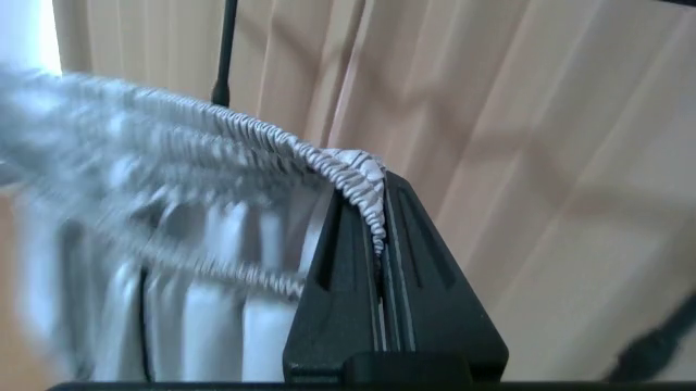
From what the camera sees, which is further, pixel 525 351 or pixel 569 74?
pixel 525 351

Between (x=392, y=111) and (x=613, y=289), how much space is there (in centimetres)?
50.4

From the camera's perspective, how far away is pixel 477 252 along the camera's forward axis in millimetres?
701

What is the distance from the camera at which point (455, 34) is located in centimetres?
57.4

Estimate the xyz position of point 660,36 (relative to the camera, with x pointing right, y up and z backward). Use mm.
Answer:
(408, 209, -453)

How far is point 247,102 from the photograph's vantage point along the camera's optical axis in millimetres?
870

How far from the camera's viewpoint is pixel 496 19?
528 mm

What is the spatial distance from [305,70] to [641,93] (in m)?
0.56

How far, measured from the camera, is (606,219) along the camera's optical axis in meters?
0.56

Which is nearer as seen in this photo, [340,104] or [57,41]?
[340,104]

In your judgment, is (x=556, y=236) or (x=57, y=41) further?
(x=57, y=41)

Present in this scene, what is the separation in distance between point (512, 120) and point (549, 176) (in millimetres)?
112

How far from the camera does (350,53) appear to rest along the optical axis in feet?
2.22

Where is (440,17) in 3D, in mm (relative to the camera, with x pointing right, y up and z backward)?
(159, 300, -588)

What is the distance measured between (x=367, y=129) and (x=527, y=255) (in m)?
0.39

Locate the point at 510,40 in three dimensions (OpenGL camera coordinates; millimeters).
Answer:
(253, 241, -540)

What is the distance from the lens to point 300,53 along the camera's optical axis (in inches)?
27.58

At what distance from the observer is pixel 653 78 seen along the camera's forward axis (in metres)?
0.47

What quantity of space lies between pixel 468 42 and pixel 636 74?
0.23m

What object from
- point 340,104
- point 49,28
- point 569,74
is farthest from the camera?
point 49,28

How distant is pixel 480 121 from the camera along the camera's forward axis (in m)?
0.61

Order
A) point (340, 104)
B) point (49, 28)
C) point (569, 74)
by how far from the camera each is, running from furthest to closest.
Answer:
point (49, 28)
point (340, 104)
point (569, 74)

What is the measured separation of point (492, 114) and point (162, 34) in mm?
811
